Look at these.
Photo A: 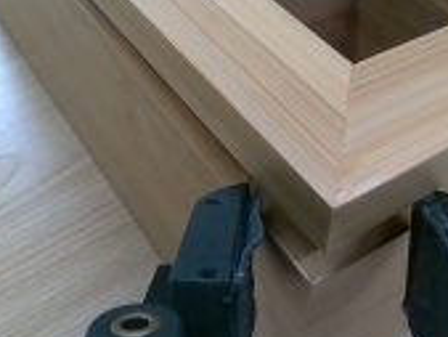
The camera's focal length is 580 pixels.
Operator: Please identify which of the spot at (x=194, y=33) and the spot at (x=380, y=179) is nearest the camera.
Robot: spot at (x=380, y=179)
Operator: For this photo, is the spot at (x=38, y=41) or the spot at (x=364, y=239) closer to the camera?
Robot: spot at (x=364, y=239)
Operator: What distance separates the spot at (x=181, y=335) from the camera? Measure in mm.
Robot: 67
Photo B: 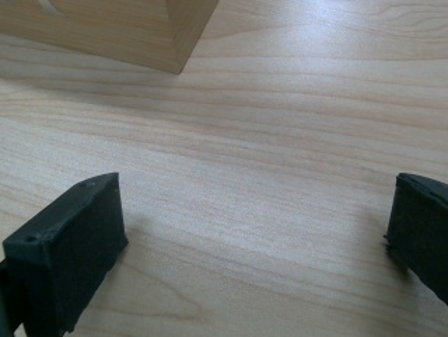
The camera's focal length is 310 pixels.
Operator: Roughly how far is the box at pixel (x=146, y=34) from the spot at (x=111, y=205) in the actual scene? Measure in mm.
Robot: 74
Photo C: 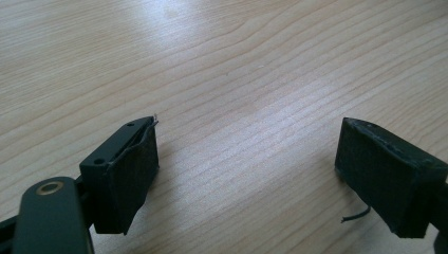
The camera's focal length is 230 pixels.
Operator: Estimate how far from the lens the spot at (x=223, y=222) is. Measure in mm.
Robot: 116
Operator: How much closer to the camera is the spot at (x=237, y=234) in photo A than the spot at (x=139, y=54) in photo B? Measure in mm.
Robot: 47
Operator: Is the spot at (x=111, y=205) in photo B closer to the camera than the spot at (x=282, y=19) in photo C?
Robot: Yep.
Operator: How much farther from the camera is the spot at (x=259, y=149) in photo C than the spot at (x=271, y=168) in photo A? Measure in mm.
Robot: 42
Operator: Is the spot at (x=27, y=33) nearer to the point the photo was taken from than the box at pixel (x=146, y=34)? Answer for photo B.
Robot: Nope.
